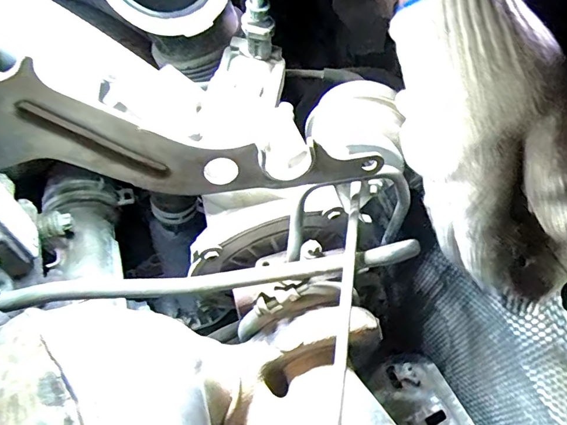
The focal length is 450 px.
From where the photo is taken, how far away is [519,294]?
279 mm

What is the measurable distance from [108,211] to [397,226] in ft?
0.735

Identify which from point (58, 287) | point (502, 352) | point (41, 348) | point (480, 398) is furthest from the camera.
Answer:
point (480, 398)

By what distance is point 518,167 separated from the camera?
0.218 meters

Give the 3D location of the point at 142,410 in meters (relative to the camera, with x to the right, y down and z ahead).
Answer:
(-0.059, 0.083, 0.192)

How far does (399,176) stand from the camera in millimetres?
269

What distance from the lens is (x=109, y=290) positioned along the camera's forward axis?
0.790 feet

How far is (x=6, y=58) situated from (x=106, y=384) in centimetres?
16.7

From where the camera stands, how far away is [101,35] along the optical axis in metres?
0.261

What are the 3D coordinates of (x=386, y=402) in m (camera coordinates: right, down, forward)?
(0.084, 0.155, 0.360)

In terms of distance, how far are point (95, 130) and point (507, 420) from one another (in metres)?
0.344

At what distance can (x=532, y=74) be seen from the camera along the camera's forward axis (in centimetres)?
20.0

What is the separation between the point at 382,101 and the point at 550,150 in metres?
0.101

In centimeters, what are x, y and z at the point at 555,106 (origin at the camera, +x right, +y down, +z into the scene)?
(12.6, -4.9, 20.1)

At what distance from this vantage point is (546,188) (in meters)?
0.210

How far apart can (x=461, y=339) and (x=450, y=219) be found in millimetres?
161

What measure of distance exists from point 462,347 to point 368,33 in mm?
347

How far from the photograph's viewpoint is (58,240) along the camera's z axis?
1.059ft

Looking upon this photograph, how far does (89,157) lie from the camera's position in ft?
0.696

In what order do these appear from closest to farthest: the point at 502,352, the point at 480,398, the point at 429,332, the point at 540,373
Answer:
1. the point at 540,373
2. the point at 502,352
3. the point at 480,398
4. the point at 429,332

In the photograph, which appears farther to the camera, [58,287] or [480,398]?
[480,398]

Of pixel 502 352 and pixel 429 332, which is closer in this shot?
pixel 502 352

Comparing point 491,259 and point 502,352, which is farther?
point 502,352
